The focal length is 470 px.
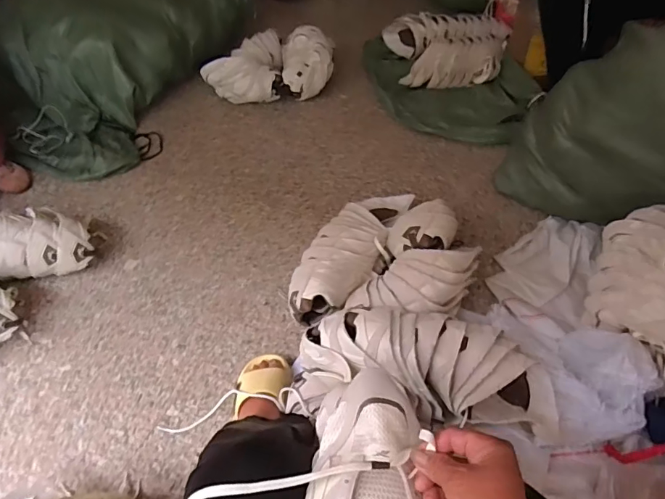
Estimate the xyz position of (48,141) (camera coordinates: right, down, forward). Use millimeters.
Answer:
(-901, -343, 1492)

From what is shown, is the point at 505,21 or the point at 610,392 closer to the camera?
the point at 610,392

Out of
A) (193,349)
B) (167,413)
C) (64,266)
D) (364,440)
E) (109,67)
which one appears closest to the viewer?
(364,440)

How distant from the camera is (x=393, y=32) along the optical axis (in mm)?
1851

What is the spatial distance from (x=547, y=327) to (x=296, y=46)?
1233mm

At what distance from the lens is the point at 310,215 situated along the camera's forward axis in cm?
124.9

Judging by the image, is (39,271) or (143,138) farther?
(143,138)

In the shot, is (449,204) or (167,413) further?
(449,204)

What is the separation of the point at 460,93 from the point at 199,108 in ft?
2.957

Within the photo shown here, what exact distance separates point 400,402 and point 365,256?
61.5 centimetres

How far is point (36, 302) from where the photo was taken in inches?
42.92

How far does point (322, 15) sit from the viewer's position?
2267 millimetres

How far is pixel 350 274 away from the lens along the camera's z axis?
0.994m

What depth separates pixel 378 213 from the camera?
1.131 m

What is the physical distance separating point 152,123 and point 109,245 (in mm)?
536

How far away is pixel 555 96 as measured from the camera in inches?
40.47

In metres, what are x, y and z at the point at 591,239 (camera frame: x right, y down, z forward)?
(0.608, -0.023, 1.105)

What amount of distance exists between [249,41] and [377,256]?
0.999 m

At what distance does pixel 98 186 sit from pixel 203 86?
586 millimetres

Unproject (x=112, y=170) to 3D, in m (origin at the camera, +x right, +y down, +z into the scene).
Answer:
(-0.634, -0.226, 1.355)

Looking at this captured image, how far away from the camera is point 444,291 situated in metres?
0.935

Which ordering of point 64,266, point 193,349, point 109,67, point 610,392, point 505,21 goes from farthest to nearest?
point 505,21 > point 109,67 > point 64,266 > point 193,349 > point 610,392

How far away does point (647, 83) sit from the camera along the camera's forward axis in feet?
2.592
